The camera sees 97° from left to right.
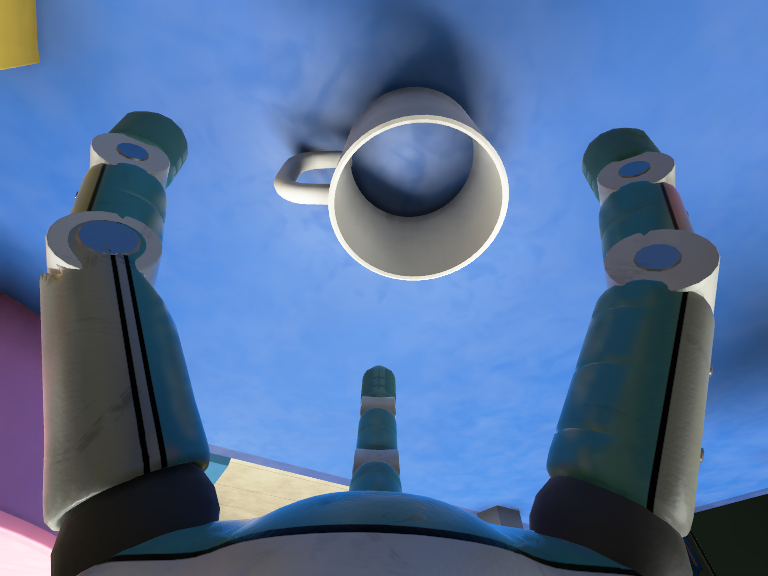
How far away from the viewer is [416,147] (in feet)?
0.731

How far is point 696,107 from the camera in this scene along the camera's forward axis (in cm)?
20.5

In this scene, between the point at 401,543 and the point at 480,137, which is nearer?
the point at 401,543

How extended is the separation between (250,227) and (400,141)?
0.132 m

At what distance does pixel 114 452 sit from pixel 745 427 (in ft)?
2.211

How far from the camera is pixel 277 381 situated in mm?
399

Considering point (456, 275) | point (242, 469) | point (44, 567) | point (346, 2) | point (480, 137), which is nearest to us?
point (480, 137)

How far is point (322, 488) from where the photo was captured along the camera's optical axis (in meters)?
2.594

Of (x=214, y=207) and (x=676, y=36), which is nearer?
(x=676, y=36)

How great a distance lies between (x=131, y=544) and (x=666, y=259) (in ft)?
0.310

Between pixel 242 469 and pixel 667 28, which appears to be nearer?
pixel 667 28

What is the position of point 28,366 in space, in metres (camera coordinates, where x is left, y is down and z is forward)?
(0.319, 0.070, 0.304)

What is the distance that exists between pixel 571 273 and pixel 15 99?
0.407 m

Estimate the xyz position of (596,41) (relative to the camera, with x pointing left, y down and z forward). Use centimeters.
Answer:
(-11.6, -13.4, 18.5)

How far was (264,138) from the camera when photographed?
0.221m

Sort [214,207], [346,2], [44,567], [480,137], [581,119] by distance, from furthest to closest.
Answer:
1. [44,567]
2. [214,207]
3. [581,119]
4. [346,2]
5. [480,137]

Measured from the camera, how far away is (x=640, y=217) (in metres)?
0.075

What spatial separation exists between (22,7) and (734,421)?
0.760 meters

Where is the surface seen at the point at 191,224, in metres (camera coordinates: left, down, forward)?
(0.149, -0.049, 0.263)

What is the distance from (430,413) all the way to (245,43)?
1.356 feet

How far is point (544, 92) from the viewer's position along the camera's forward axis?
0.201m

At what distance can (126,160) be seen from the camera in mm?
83

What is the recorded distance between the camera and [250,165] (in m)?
0.232
